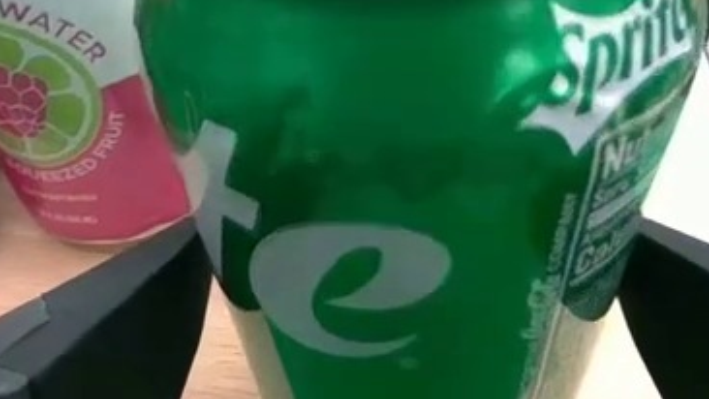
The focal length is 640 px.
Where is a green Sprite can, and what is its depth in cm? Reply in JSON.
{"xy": [419, 126], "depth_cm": 5.9}
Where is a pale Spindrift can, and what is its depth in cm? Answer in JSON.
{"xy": [22, 10], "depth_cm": 12.6}
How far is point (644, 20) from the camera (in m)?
0.062
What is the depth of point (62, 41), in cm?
13.3
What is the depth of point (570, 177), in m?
0.064
